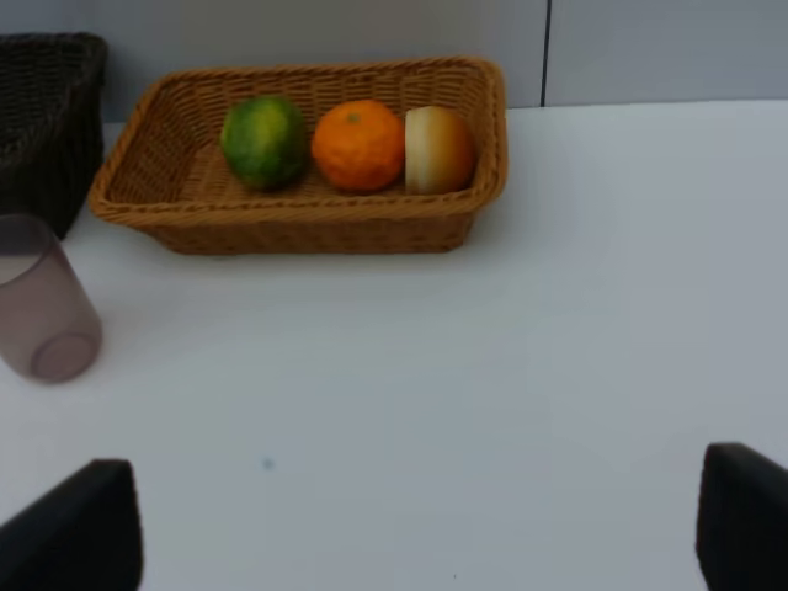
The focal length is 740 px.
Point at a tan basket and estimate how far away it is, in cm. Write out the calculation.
Pixel: (309, 227)
Opposite edges: (106, 162), (508, 153)
Span in the image = sqrt((508 - 106)^2 + (162 - 153)^2) = 402 px
Actual span: about 26.1 cm
Depth = focal length * actual span / span in the image = 740 * 26.1 / 402 = 48.0 cm
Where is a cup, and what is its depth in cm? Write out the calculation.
Pixel: (43, 314)
Opposite edges: (51, 232), (51, 383)
Span in the image = 383 - 232 = 151 px
Actual span: about 9.1 cm
Depth = focal length * actual span / span in the image = 740 * 9.1 / 151 = 44.6 cm
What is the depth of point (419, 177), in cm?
48.2
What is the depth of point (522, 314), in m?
0.452
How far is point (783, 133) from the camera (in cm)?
55.6
